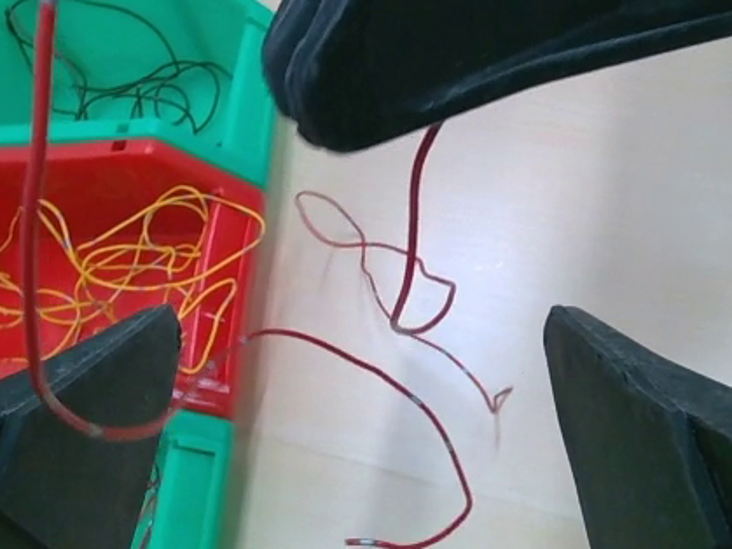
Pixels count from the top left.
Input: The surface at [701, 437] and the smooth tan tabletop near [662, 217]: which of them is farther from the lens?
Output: smooth tan tabletop near [662, 217]
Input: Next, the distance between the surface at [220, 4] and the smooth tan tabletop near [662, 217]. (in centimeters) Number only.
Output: 27.2
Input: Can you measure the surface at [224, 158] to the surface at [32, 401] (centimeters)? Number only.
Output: 26.4
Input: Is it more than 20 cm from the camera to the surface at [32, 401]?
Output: No
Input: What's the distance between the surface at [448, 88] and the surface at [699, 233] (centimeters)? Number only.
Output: 30.6
